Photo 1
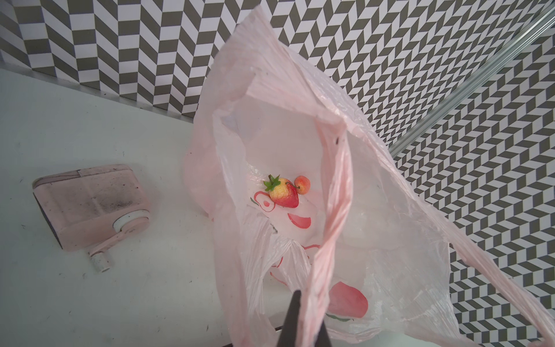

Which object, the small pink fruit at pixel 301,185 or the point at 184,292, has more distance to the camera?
The small pink fruit at pixel 301,185.
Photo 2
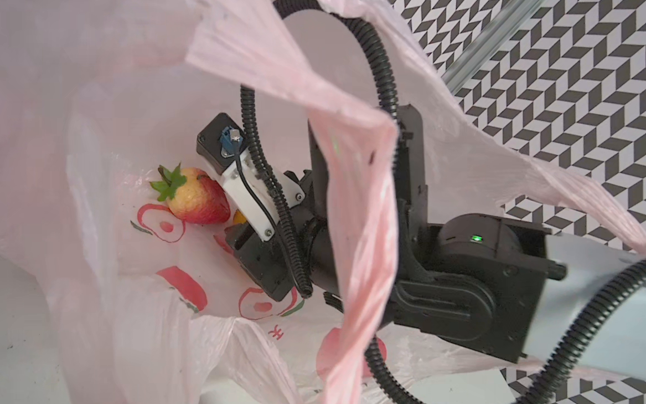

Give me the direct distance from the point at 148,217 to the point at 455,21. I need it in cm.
59.2 cm.
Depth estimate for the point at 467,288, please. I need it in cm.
21.3 cm.
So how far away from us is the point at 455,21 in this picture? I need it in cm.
68.3 cm.
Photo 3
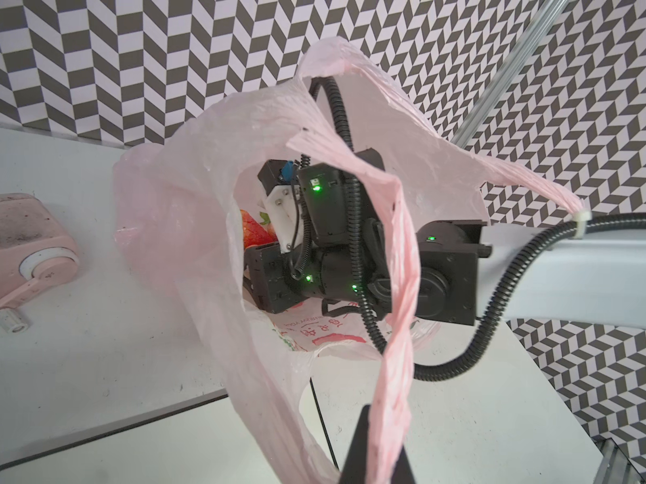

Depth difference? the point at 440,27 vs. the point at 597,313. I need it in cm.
37.8 cm.
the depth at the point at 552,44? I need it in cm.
55.6 cm.
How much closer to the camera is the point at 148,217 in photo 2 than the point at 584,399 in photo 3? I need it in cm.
15.1 cm.
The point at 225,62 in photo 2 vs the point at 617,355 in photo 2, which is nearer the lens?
The point at 225,62 in photo 2.
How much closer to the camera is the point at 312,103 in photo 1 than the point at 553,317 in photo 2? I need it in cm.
11.8 cm.
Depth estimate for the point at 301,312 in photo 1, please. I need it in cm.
7.1 cm.
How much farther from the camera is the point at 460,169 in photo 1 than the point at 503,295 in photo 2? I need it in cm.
40.3 cm.
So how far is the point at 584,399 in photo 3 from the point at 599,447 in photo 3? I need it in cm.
8.6 cm.
